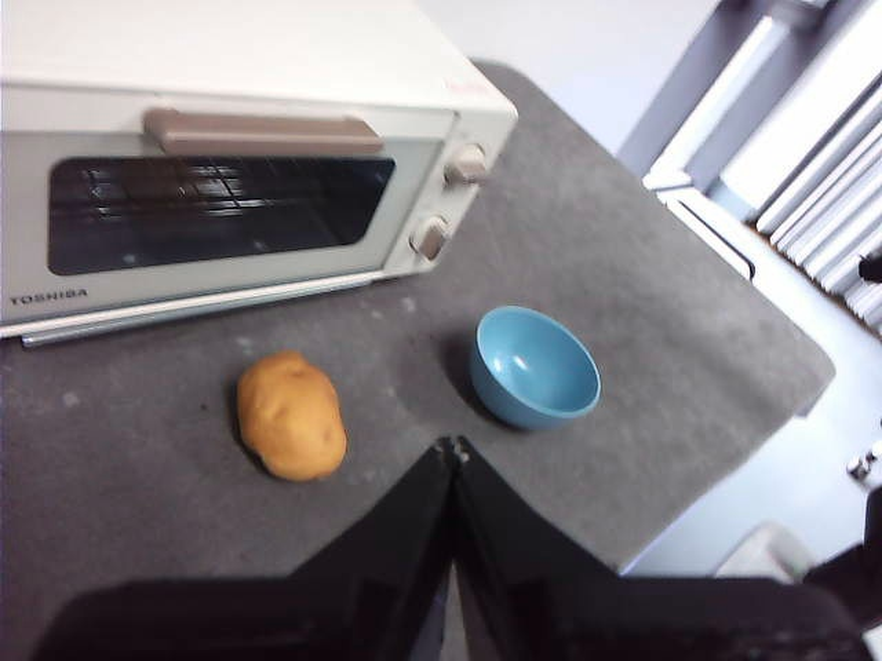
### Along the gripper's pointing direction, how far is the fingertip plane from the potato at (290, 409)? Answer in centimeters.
25.3

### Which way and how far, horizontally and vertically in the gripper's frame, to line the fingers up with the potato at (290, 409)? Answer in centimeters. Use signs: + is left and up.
10.4, -11.6

